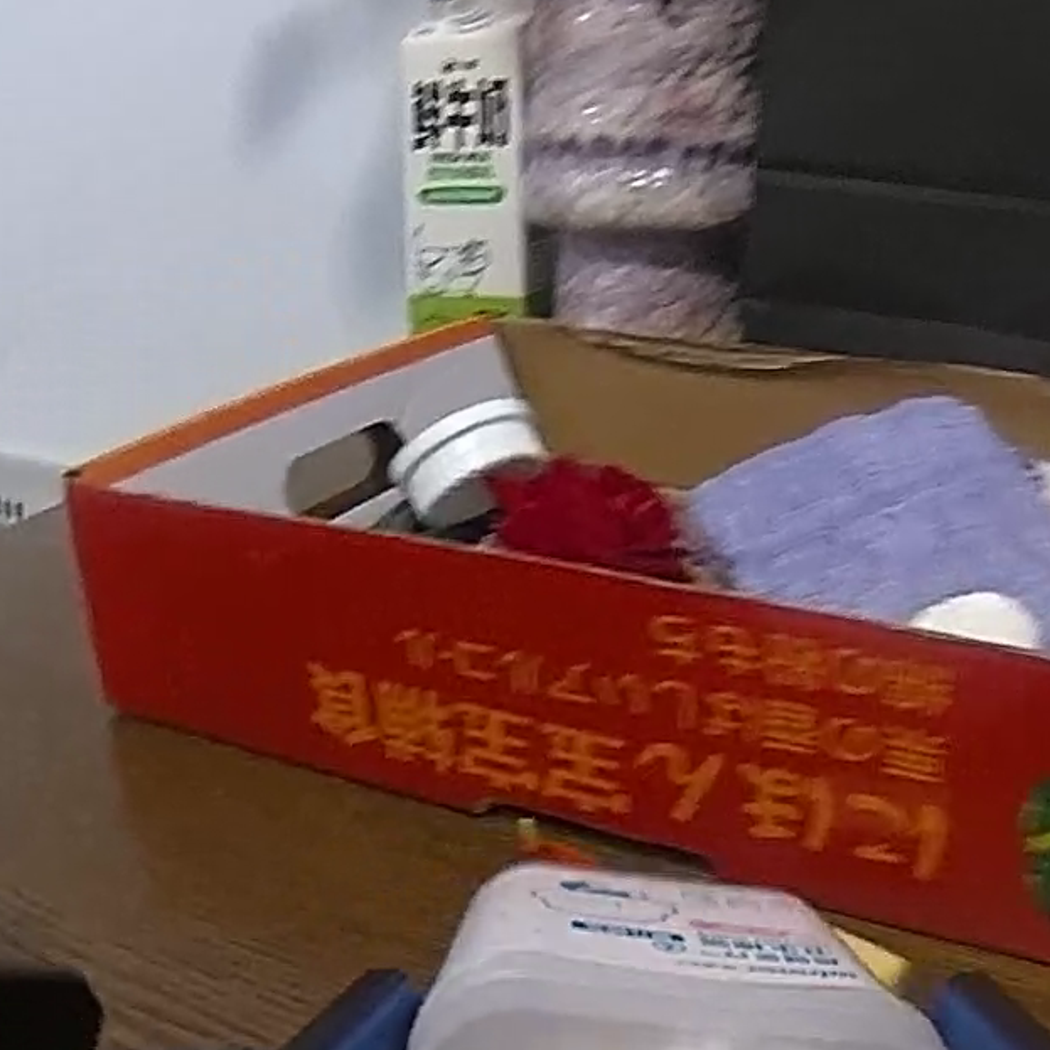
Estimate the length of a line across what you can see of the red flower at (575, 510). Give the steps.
True span: about 4.8 cm
Endpoints: (496, 497), (677, 529)
Span in the image = sqrt((677 - 496)^2 + (529 - 497)^2) = 184 px
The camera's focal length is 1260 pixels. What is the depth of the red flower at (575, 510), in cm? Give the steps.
Distance = focal length * true span / span in the image = 1260 * 4.8 / 184 = 32.9 cm
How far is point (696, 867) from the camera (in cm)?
27.3
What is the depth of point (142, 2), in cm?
83.5
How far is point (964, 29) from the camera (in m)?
0.49
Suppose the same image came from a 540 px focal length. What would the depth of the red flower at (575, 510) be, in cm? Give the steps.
Distance = focal length * true span / span in the image = 540 * 4.8 / 184 = 14.1 cm
